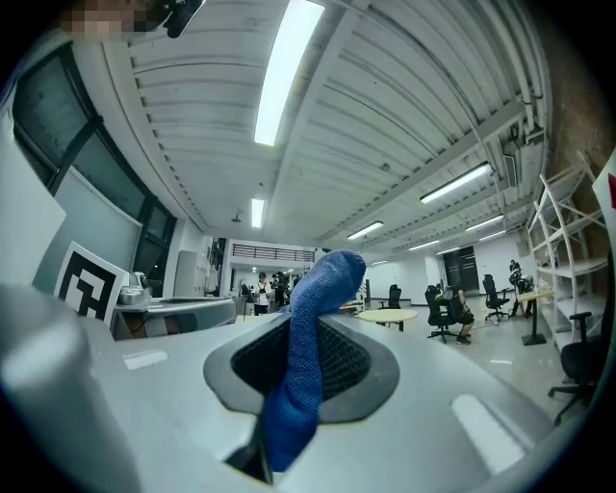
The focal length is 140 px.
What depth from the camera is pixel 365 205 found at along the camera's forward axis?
2865 mm

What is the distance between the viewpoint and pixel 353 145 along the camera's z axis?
1525mm

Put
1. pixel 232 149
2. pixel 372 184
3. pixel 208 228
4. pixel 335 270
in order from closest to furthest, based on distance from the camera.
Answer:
pixel 335 270 → pixel 232 149 → pixel 372 184 → pixel 208 228

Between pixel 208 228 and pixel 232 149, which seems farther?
pixel 208 228

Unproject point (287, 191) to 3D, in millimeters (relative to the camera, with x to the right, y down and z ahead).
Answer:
(-342, -878, 2422)

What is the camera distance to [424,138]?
123.4 centimetres

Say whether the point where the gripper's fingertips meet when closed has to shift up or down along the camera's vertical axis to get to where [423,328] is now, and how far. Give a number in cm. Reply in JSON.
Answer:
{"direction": "down", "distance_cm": 212.9}

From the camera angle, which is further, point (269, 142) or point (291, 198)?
point (291, 198)

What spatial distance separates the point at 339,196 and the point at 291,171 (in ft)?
3.447

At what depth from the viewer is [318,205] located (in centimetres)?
290.5

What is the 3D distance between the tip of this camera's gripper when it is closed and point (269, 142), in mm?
1448

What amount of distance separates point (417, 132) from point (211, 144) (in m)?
2.481

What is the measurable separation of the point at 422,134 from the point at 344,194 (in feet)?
5.042

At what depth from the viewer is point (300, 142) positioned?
4.908 ft

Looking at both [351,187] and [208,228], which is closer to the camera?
[351,187]

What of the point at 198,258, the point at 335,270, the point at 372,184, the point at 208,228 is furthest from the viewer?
the point at 208,228

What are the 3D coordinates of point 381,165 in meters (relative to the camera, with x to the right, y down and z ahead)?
(1.063, -1.087, 1.780)

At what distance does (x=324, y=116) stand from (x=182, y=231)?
3382 mm

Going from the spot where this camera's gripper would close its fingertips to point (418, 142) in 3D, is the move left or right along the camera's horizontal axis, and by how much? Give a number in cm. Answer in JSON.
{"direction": "right", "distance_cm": 139.6}

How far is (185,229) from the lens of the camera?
2.659 m

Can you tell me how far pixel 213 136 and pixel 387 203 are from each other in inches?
112.34

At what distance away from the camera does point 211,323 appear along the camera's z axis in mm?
129

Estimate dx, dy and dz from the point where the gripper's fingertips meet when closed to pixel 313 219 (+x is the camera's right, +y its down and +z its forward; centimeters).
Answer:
(16.3, -60.6, 341.0)

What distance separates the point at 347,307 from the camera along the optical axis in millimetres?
4318

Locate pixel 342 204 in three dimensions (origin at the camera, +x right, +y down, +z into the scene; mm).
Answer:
(718, -752, 2842)

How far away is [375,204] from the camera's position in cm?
264.2

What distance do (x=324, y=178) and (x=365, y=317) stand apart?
2.283 meters
